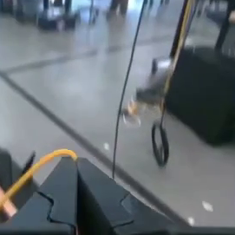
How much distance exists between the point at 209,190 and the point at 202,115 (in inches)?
25.64

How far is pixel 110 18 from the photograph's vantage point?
5185mm

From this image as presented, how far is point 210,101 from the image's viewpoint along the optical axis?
2261mm

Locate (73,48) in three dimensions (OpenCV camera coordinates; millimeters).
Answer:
(-595, -930, 3745)

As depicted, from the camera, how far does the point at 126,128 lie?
2.321 m

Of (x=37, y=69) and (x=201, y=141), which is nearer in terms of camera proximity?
(x=201, y=141)

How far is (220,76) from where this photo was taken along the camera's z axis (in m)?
2.164

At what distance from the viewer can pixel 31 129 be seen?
6.787 feet

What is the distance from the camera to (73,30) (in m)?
4.376

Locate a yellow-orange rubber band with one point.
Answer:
[35,168]

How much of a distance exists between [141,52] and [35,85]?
1776 mm

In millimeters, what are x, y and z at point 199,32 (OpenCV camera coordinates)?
(1021, -1106, 3998)

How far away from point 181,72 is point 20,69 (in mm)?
1645

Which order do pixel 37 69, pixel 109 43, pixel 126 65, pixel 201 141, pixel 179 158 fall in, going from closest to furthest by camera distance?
pixel 179 158
pixel 201 141
pixel 37 69
pixel 126 65
pixel 109 43

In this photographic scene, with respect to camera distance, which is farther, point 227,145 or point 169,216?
point 227,145

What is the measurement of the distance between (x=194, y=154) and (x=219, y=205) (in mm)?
469

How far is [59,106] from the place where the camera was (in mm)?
2435

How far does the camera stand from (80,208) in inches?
3.36
